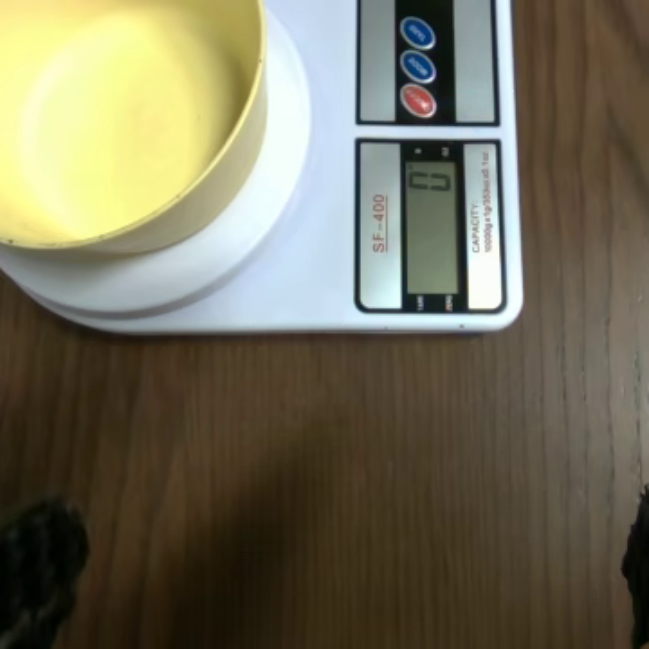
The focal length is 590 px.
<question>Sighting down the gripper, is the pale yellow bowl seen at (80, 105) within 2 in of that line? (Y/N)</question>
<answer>N</answer>
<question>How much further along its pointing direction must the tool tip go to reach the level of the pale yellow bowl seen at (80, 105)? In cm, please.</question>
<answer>16.1 cm</answer>
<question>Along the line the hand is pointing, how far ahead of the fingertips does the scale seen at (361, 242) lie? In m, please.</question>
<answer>0.139 m</answer>
